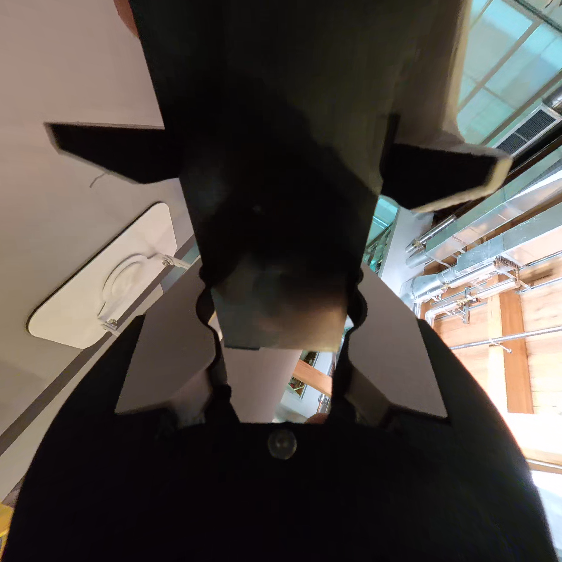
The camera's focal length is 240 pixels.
(1) Could you tell me how far apart the spot at column 128, row 100 and the white base plate located at column 100, row 289 really are?
Solution: Around 9.2 inches, point to point.
(2) Along the viewing direction, how far away is the white base plate located at column 100, row 289?
Solution: 12.8 inches.
(3) Check whether the spot at column 74, row 26 lies at a greater depth than the spot at column 176, row 418. (Y/N)
Solution: Y
(4) The spot at column 128, row 100 nearer to the lens than the spot at column 21, row 347? (Y/N)
Solution: Y
(5) how far is it the spot at column 21, row 347 to the spot at column 481, row 225
Solution: I get 162.1 inches.
(6) Judging from the image, how far is the spot at column 176, row 418 from the spot at column 552, row 176?
Solution: Roughly 147.5 inches.
(7) Out of the spot at column 481, row 225 and the spot at column 552, row 176, which one is the farther away?
Solution: Probably the spot at column 481, row 225.
(8) Estimate the real-world distance between the spot at column 554, row 220 and the spot at column 74, row 26.
Solution: It's about 131.0 inches.
